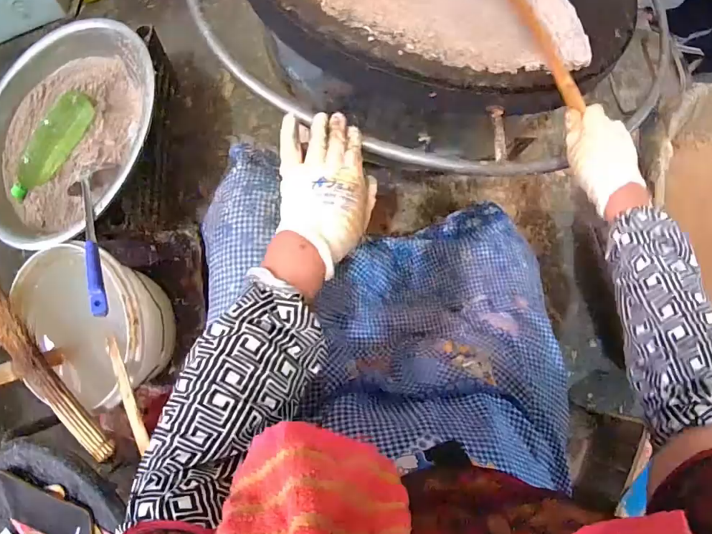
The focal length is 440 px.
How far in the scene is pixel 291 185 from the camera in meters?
0.43

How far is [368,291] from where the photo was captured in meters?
0.58

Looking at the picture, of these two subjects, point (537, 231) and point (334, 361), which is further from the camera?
point (537, 231)

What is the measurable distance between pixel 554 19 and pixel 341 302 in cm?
46.2

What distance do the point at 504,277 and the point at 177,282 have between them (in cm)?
60.1

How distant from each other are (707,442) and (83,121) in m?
0.95

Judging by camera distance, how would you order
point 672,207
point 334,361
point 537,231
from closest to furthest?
point 334,361 < point 672,207 < point 537,231

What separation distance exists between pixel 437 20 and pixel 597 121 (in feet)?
0.76

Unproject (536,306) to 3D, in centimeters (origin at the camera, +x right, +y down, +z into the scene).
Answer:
(23.8, 5.6, 55.0)

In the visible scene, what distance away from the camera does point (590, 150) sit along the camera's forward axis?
1.306 feet

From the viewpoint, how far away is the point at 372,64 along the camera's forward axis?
1.524 ft

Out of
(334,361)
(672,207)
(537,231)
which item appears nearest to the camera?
(334,361)

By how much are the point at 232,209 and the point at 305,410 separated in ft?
0.77

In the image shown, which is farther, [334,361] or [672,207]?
[672,207]

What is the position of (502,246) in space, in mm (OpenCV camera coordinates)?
(207, -28, 600)

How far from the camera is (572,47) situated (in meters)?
0.45

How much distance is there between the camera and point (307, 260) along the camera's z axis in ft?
1.29

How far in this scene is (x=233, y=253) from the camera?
478mm

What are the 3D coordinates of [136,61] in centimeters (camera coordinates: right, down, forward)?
(-39.0, -33.7, 62.9)

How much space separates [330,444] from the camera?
0.28m

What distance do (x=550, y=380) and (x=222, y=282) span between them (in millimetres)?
401

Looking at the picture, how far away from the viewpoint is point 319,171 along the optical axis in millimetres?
425
